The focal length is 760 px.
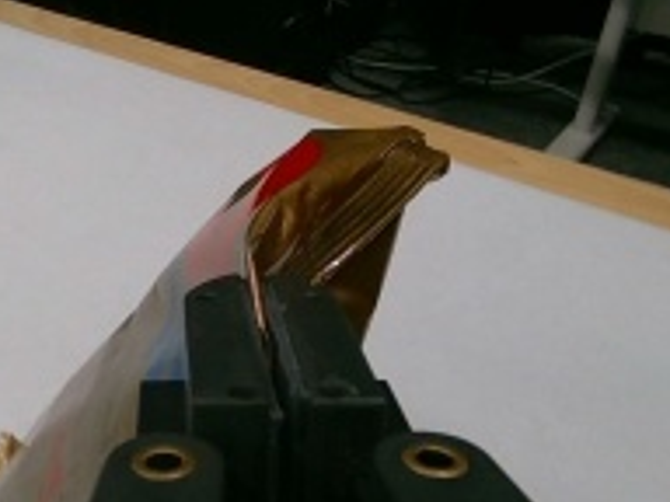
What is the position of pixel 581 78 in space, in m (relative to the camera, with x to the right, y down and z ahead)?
(0.573, -0.411, 1.975)

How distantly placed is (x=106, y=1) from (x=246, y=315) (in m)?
1.58

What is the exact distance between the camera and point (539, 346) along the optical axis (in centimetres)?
31.4

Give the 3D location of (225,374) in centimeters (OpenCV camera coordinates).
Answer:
(-1.2, 1.3, 8.2)

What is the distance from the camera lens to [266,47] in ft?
5.49

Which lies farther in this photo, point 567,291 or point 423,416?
point 567,291

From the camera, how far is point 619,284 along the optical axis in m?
0.35

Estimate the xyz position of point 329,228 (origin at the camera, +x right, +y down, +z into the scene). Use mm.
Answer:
(-1, -4, 139)

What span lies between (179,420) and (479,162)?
38.2cm

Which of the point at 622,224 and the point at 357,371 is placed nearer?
the point at 357,371

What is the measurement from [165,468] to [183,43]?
1.66 m

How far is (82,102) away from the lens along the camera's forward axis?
442mm

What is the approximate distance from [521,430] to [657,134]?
5.649ft

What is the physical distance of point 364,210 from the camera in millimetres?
139

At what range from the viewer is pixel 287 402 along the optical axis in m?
0.08

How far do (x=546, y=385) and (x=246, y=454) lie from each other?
241 millimetres

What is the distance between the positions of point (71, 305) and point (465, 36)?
172.2cm

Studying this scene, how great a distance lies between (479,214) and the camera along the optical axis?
381 millimetres

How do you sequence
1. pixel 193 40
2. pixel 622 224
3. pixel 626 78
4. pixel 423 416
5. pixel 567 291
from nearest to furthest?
pixel 423 416 < pixel 567 291 < pixel 622 224 < pixel 193 40 < pixel 626 78

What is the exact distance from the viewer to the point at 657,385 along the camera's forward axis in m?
0.30

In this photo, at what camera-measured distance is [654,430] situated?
0.940ft

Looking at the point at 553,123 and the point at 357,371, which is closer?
the point at 357,371

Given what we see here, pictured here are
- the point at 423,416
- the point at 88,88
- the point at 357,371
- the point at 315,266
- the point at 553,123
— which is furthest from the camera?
the point at 553,123
